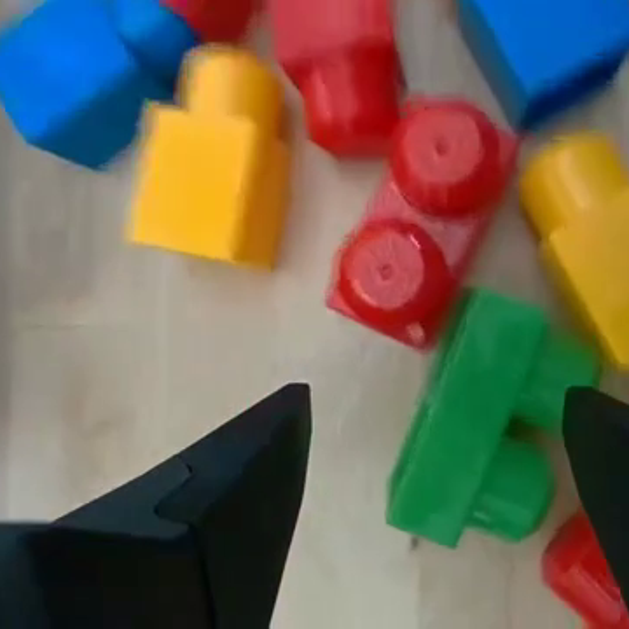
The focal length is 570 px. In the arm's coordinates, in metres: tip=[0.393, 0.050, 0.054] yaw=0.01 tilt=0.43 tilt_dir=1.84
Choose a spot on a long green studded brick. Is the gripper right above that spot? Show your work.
Long green studded brick: pixel (474, 474)
Going straight down, the gripper lands at: (443, 406)
Error right in the picture ≈ 0.007 m
Error up in the picture ≈ -0.016 m
Picture right, in the arm's axes = (cos(yaw), sin(yaw)) = (cos(0.01), sin(0.01)) = (1.000, 0.010)
Picture up, in the arm's axes = (-sin(yaw), cos(yaw)) = (-0.010, 1.000)
Move = error right * picture right + error up * picture up = 0.007 * (1.000, 0.010) + (-0.016) * (-0.010, 1.000) = (0.007, -0.016) m
Goal = tip + move = (0.393, 0.050) + (0.007, -0.016) = (0.400, 0.034) m
Length of the move = sqrt(0.007^2 + (-0.016)^2) = 0.017 m
Lined up (within 0.02 m)? 0.017 < 0.02, so yes
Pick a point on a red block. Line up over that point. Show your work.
Red block: pixel (404, 259)
Going straight down, the gripper lands at: (443, 406)
Error right in the picture ≈ -0.009 m
Error up in the picture ≈ 0.034 m
Picture right, in the arm's axes = (cos(yaw), sin(yaw)) = (cos(0.01), sin(0.01)) = (1.000, 0.010)
Picture up, in the arm's axes = (-sin(yaw), cos(yaw)) = (-0.010, 1.000)
Move = error right * picture right + error up * picture up = -0.009 * (1.000, 0.010) + 0.034 * (-0.010, 1.000) = (-0.009, 0.034) m
Goal = tip + move = (0.393, 0.050) + (-0.009, 0.034) = (0.384, 0.084) m
Length of the move = sqrt((-0.009)^2 + 0.034^2) = 0.035 m
Lined up already (within 0.02 m)? 0.035 >= 0.02, so no
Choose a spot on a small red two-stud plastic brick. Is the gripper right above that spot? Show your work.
Small red two-stud plastic brick: pixel (579, 577)
Going straight down, the gripper lands at: (443, 406)
Error right in the picture ≈ 0.033 m
Error up in the picture ≈ -0.042 m
Picture right, in the arm's axes = (cos(yaw), sin(yaw)) = (cos(0.01), sin(0.01)) = (1.000, 0.010)
Picture up, in the arm's axes = (-sin(yaw), cos(yaw)) = (-0.010, 1.000)
Move = error right * picture right + error up * picture up = 0.033 * (1.000, 0.010) + (-0.042) * (-0.010, 1.000) = (0.033, -0.042) m
Goal = tip + move = (0.393, 0.050) + (0.033, -0.042) = (0.426, 0.008) m
Length of the move = sqrt(0.033^2 + (-0.042)^2) = 0.053 m
Lined up (within 0.02 m)? 0.053 >= 0.02, so no
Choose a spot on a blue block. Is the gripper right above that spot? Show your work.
Blue block: pixel (74, 86)
Going straight down, the gripper lands at: (443, 406)
Error right in the picture ≈ -0.098 m
Error up in the picture ≈ 0.085 m
Picture right, in the arm's axes = (cos(yaw), sin(yaw)) = (cos(0.01), sin(0.01)) = (1.000, 0.010)
Picture up, in the arm's axes = (-sin(yaw), cos(yaw)) = (-0.010, 1.000)
Move = error right * picture right + error up * picture up = -0.098 * (1.000, 0.010) + 0.085 * (-0.010, 1.000) = (-0.099, 0.084) m
Goal = tip + move = (0.393, 0.050) + (-0.099, 0.084) = (0.294, 0.134) m
Length of the move = sqrt((-0.099)^2 + 0.084^2) = 0.130 m
Lined up (within 0.02 m)? 0.130 >= 0.02, so no
